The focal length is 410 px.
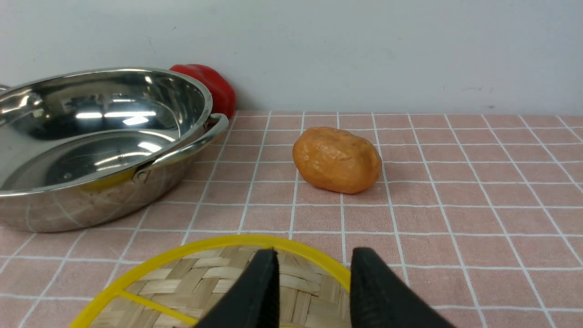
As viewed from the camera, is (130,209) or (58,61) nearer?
(130,209)

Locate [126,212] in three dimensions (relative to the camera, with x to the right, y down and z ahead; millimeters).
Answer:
(-172, 41, 411)

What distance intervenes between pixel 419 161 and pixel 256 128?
222 mm

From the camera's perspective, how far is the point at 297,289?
11.97 inches

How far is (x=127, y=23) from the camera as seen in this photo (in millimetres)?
554

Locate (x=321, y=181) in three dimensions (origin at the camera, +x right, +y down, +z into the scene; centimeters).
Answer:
(2.2, 1.1, 41.6)

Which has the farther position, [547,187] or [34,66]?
[34,66]

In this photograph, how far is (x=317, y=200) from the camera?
0.42m

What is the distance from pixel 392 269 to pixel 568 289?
12.8cm

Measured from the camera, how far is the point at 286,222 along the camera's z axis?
0.40 m

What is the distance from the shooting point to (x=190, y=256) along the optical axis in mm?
343

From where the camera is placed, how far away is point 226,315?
0.267 ft

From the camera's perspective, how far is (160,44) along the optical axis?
1.860ft

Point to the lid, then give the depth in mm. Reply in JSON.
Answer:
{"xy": [218, 274], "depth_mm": 318}

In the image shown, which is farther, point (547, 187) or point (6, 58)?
point (6, 58)

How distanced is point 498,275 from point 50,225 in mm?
388

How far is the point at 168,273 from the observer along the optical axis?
12.85 inches

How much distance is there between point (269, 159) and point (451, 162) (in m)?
0.21
